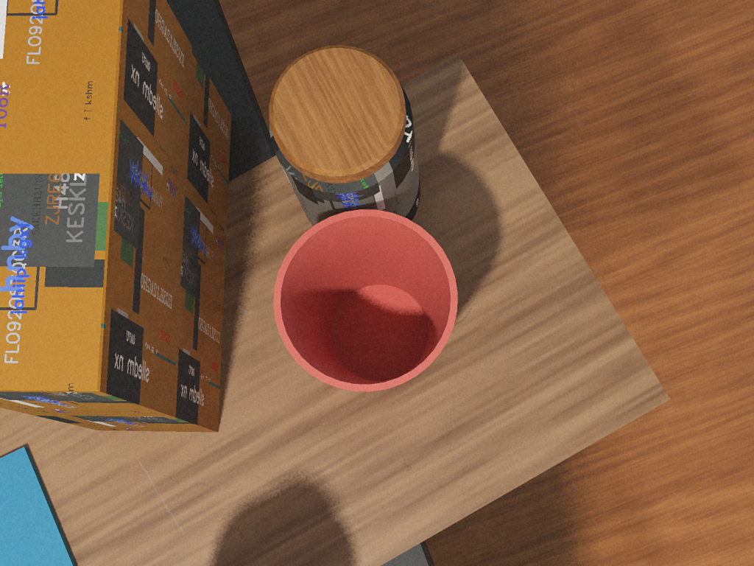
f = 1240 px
how far between the jar at (345, 134) and the surface at (461, 338)
a: 160 mm b: 46 mm c: 25 mm d: 86 mm

a

Depth reading at the jar at (345, 134)?
a: 504 mm b: 817 mm

a

Need depth of the cup at (365, 300) from the camera.
a: 627 mm b: 939 mm

a

Guess how far the surface at (420, 242) is from the lens.
a: 1154 mm b: 540 mm

b

What's the camera's distance to the surface at (110, 92)?
a: 933 mm b: 435 mm c: 95 mm d: 203 mm

b

Between the surface at (81, 119) and the surface at (461, 338), what's closest to the camera?
a: the surface at (461, 338) b: the surface at (81, 119)

b

